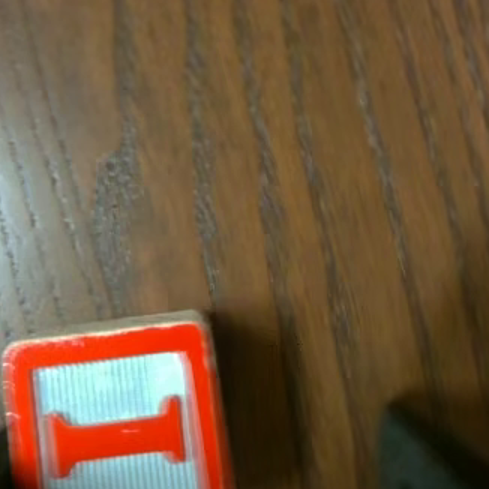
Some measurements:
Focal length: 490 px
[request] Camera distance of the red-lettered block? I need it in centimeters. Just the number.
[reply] 6.8
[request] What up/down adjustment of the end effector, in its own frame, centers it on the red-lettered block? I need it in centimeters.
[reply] up: 2.4
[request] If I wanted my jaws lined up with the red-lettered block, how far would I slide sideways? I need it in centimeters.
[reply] left: 1.3
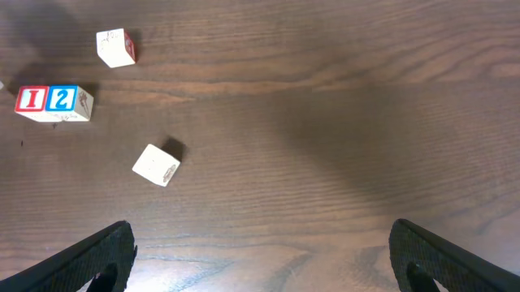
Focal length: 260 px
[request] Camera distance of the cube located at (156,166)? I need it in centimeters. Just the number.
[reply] 25.7
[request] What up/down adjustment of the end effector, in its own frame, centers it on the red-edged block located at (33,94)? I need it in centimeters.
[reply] up: 0.6
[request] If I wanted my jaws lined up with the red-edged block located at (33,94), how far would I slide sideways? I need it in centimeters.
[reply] left: 23.5
